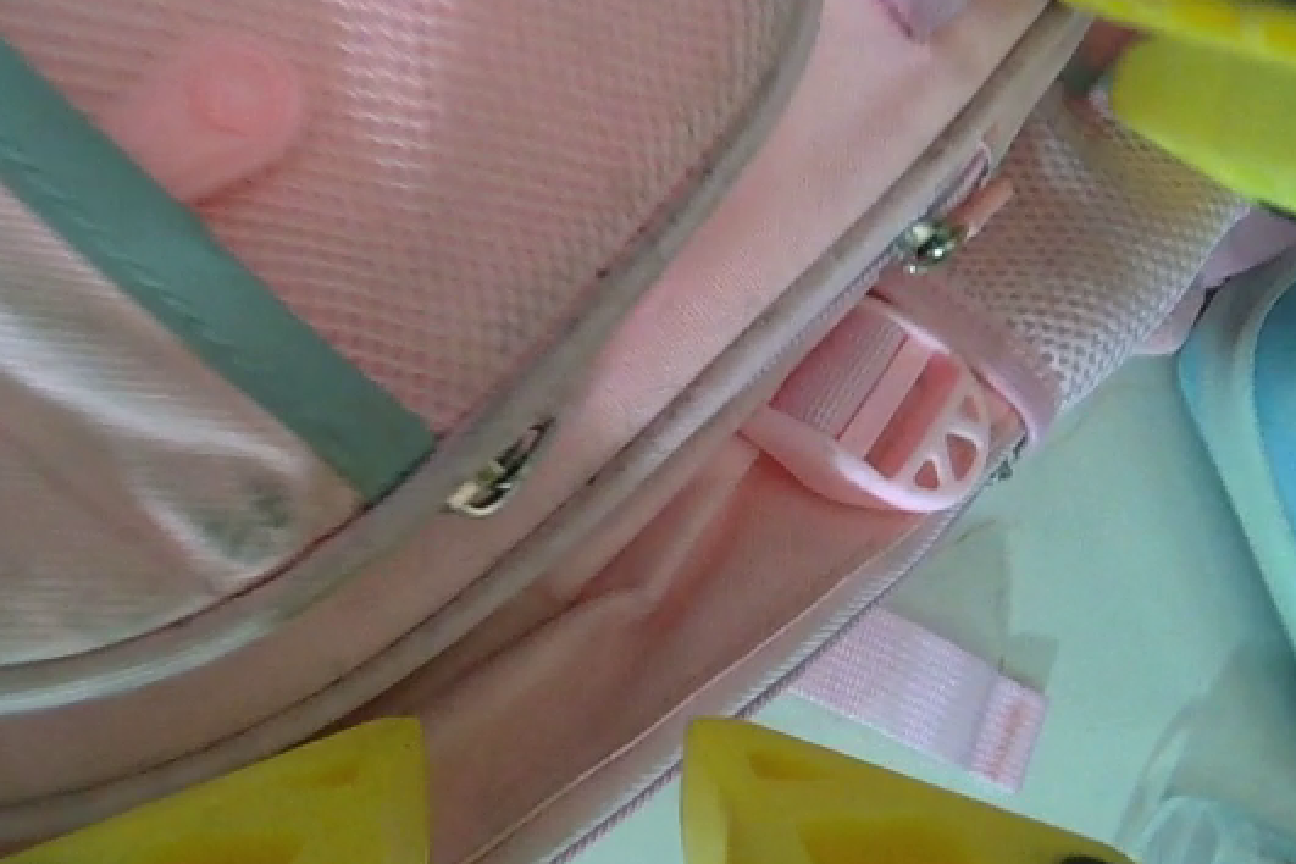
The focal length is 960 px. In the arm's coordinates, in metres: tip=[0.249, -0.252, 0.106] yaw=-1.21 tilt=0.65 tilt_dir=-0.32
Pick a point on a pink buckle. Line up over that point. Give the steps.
Pink buckle: pixel (882, 418)
Going straight down, the gripper lands at: (455, 701)
Gap right in the image ≈ 0.069 m
Gap up in the image ≈ 0.035 m
Image right, in the arm's axes = (cos(yaw), sin(yaw)) = (cos(-1.21), sin(-1.21)) = (0.353, -0.936)
Image up, in the arm's axes = (-sin(yaw), cos(yaw)) = (0.936, 0.353)
Move = gap right × image right + gap up × image up = 0.069 × (0.353, -0.936) + 0.035 × (0.936, 0.353) = (0.057, -0.052) m
New position = tip + move = (0.249, -0.252) + (0.057, -0.052) = (0.306, -0.304) m
Distance to move = √(0.057² + (-0.052)²) = 0.077 m
Lined up before the move (within 0.02 m)? 0.077 ≥ 0.02, so no
